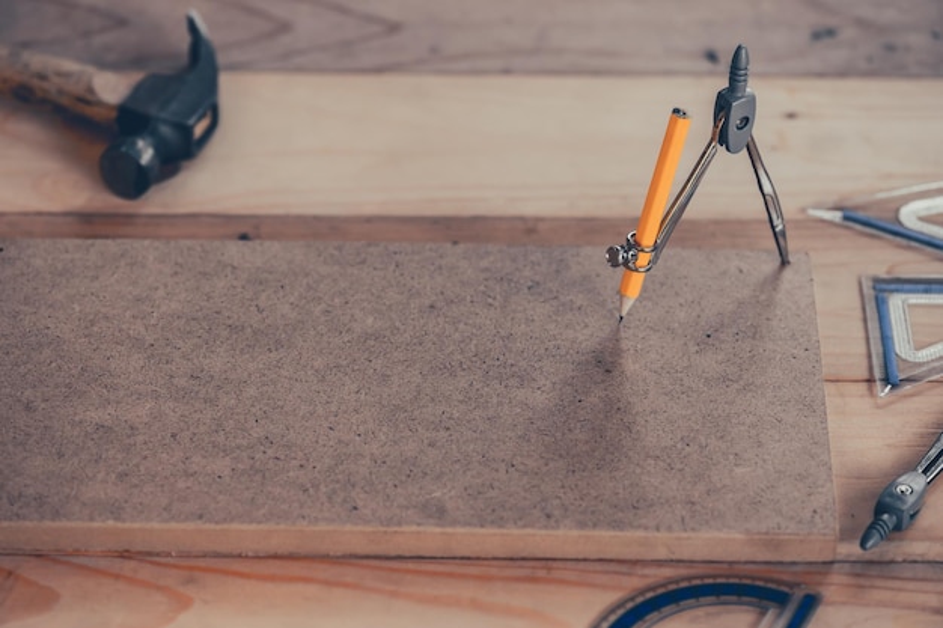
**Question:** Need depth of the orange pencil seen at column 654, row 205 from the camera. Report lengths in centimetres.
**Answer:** 68.5 cm

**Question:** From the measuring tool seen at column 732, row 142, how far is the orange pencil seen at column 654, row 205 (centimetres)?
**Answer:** 4.1 cm

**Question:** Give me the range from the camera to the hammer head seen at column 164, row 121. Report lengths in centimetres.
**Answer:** 78.9 cm

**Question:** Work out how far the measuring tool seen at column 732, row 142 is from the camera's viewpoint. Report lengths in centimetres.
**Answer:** 68.7 cm

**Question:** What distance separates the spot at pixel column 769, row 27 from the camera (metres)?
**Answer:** 0.884 m

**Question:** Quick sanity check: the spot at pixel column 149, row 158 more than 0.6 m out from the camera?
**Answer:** yes

